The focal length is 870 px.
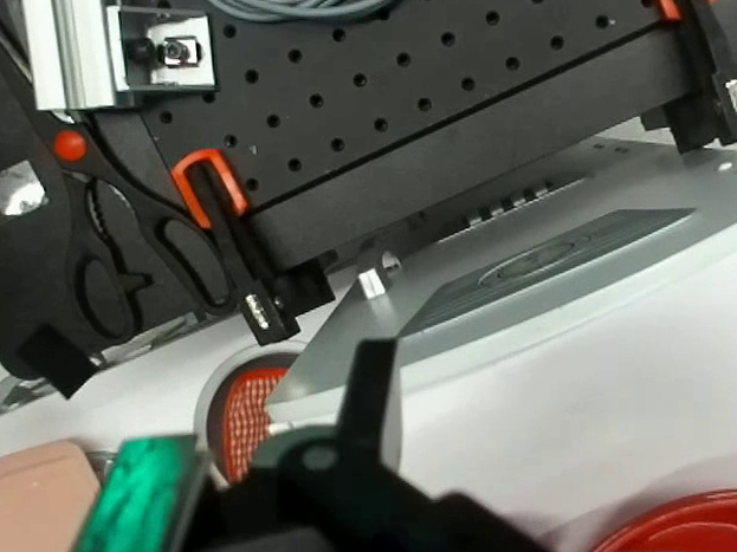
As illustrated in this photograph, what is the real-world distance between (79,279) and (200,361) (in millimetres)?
287

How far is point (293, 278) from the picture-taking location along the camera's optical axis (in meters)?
0.517

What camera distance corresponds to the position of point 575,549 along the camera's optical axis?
0.365m

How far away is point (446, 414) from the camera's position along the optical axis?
0.365 meters

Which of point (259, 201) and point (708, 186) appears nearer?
point (708, 186)

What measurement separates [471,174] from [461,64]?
0.193 ft

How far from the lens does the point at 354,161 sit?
1.534 ft

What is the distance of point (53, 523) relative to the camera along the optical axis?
0.798 meters

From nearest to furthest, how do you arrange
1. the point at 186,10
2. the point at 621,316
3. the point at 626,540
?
the point at 626,540, the point at 621,316, the point at 186,10

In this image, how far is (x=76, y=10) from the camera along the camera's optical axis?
0.431m

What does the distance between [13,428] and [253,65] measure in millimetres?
497

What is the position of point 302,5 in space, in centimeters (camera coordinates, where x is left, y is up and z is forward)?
(3.2, 13.6, 44.3)

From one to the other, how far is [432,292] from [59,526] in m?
0.509

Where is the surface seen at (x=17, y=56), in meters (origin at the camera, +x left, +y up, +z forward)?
(0.184, 0.117, 0.489)

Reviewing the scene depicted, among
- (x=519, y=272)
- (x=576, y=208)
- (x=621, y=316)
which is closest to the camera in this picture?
(x=621, y=316)

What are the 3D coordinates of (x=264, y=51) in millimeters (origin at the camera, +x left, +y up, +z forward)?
(53, 117, 462)

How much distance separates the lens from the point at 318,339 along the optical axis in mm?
448

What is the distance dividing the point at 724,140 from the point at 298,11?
22.2cm

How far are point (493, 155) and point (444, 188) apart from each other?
0.107ft

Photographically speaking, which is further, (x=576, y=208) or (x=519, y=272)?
(x=576, y=208)

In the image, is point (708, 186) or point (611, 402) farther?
point (708, 186)

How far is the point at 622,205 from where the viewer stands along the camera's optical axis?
443 millimetres

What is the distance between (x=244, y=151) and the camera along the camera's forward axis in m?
0.474
